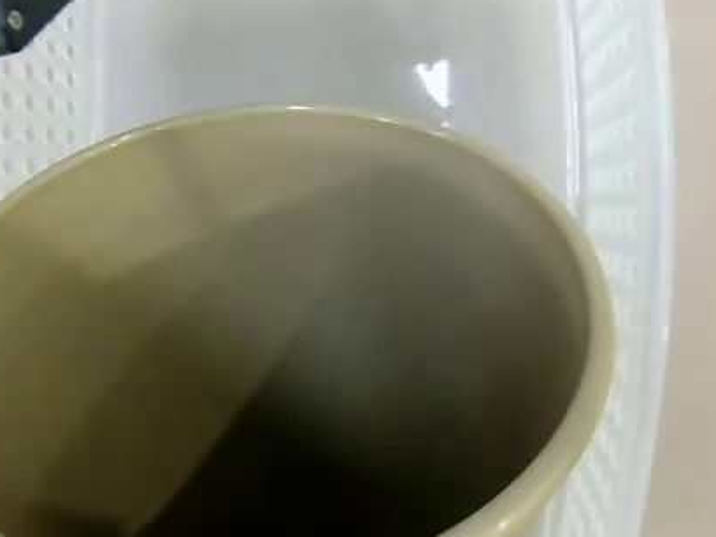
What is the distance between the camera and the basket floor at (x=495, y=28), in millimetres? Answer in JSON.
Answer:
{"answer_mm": 227}
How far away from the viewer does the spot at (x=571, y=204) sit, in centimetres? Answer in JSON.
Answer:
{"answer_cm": 22.2}
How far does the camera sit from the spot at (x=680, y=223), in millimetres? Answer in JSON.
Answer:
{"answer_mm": 214}
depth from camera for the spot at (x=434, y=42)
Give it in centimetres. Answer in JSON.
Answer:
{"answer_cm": 23.2}
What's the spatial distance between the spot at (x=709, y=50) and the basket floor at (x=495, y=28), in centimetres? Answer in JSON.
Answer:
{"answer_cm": 8.4}
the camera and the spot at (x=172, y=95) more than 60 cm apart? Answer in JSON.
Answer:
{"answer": false}
